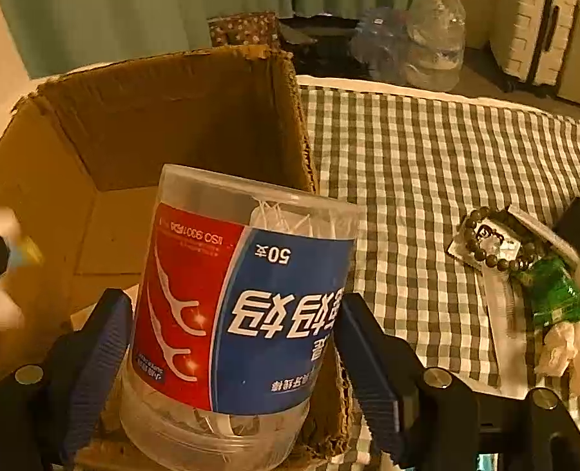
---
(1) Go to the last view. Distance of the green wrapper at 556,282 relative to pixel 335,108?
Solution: 29.0 cm
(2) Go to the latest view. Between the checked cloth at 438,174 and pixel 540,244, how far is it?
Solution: 12.6 cm
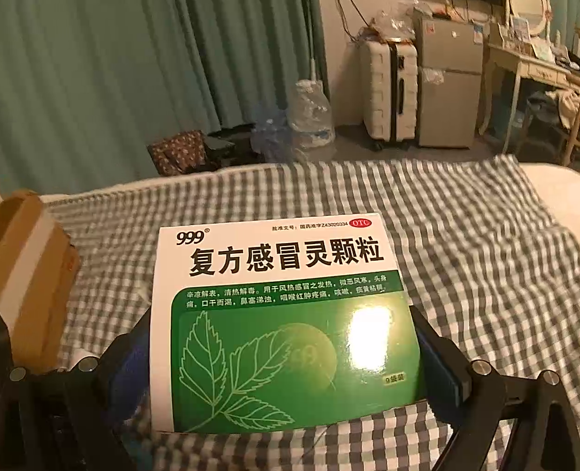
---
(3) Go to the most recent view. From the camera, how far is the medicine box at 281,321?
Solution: 9.0 cm
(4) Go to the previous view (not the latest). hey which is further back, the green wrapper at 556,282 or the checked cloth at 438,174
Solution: the checked cloth
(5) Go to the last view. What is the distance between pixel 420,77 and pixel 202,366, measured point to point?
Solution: 158.6 cm
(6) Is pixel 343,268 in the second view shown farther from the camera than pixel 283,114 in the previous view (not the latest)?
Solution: no
